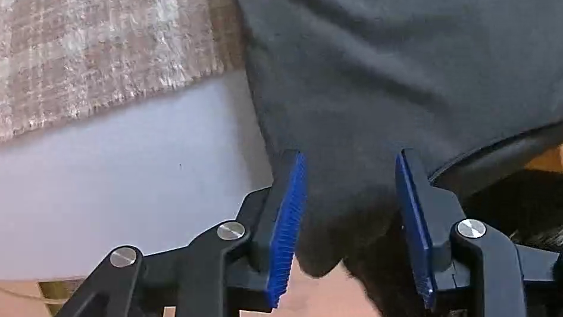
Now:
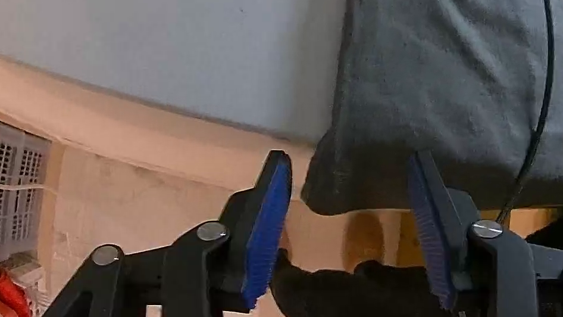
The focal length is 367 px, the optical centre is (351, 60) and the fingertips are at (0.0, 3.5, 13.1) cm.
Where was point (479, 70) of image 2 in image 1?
[411, 94]
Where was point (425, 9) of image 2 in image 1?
[333, 69]
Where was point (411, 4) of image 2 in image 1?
[315, 74]
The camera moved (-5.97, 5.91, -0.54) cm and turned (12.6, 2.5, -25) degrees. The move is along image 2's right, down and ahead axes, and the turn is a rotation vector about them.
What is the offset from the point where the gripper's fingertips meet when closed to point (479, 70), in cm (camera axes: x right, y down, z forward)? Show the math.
Match in image 1: (411, 94)
Lens distortion: small
With the camera's turn undone = (411, 94) rotated by (-12.6, -2.5, 25) degrees = (359, 196)
Parallax in y = 196 - 70 = 126 px
Pixels from centre = 196 - 60 = 136 px
Depth = (focal length * move down - pixels from centre * move ahead) / parallax = (367 * 5.91 - 136 * (-0.54)) / 126 = (2168.97 - (-73.44)) / 126 = 2242.41 / 126 = 17.8 cm
Right of the camera ≈ 6.5 cm
Down from the camera ≈ 0.5 cm
Offset = (right, down, depth) - fingertips = (6.5, 0.5, 17.8) - (0.0, 3.5, 13.1) = (6.5, -3.0, 4.7) cm
Would closing now pinch that exact spot? no
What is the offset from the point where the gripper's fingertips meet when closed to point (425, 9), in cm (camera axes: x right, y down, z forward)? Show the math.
Match in image 1: (333, 69)
Lens distortion: small
With the camera's turn undone = (333, 69) rotated by (-12.6, -2.5, 25) degrees = (297, 137)
Parallax in x = 297 - 425 = -128 px
Pixels from centre = 297 - 351 = -54 px
Depth = (focal length * move right - pixels from centre * move ahead) / parallax = (367 * (-5.97) - (-54) * (-0.54)) / (-128) = (-2190.99 - 29.16) / (-128) = -2220.15 / (-128) = 17.3 cm
Right of the camera = (x - centre x) * depth / focal length = (425 - 351) * 17.3 / 367 = 3.5 cm
Down from the camera = (y - centre y) * depth / focal length = (9 - 60) * 17.3 / 367 = -2.4 cm
Offset = (right, down, depth) - fingertips = (3.5, -2.4, 17.3) - (0.0, 3.5, 13.1) = (3.5, -5.9, 4.2) cm
Would closing now pinch that exact spot? no
